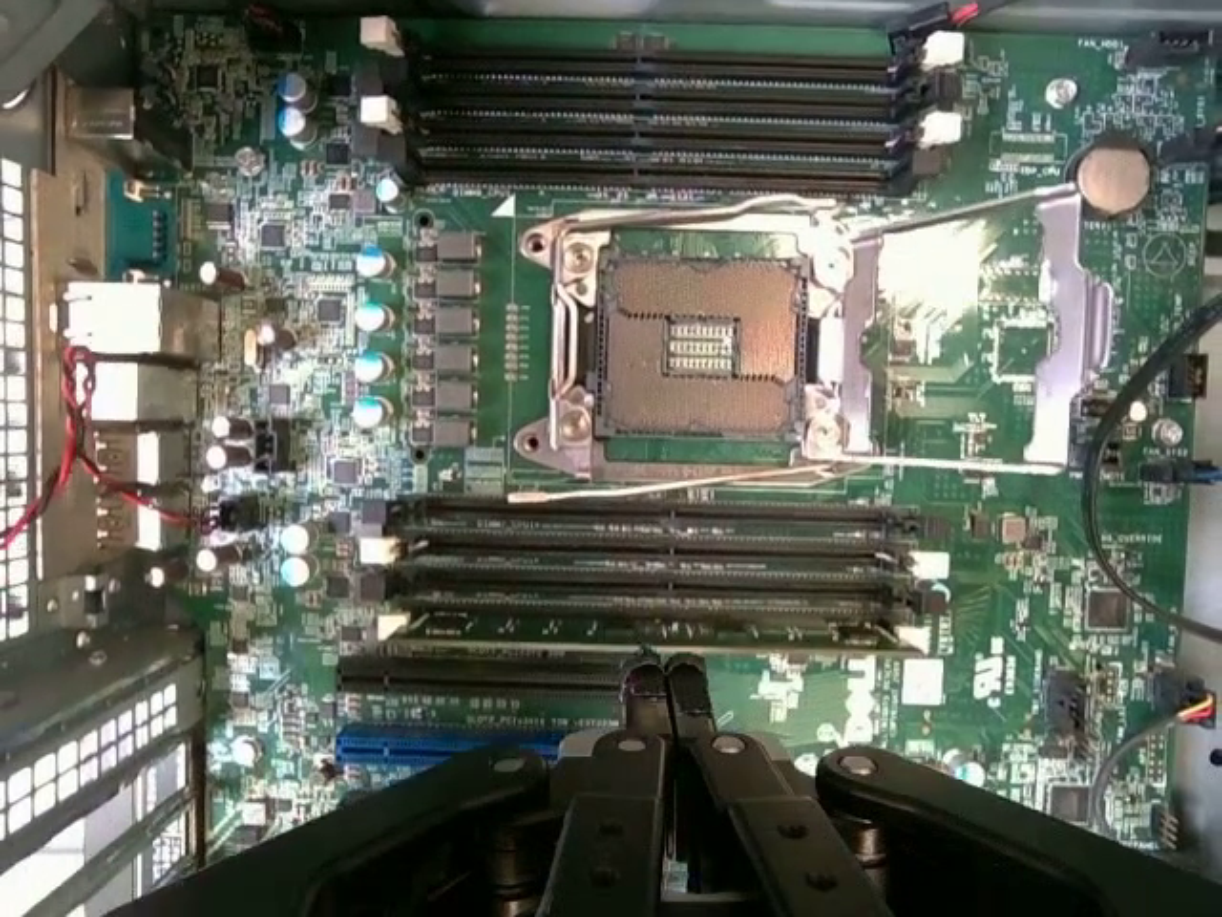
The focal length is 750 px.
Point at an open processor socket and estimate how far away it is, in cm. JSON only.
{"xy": [699, 344], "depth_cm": 21.3}
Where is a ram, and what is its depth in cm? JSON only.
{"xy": [652, 623], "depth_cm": 21.6}
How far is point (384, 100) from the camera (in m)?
0.19
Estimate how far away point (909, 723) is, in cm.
21.9
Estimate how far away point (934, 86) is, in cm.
19.4
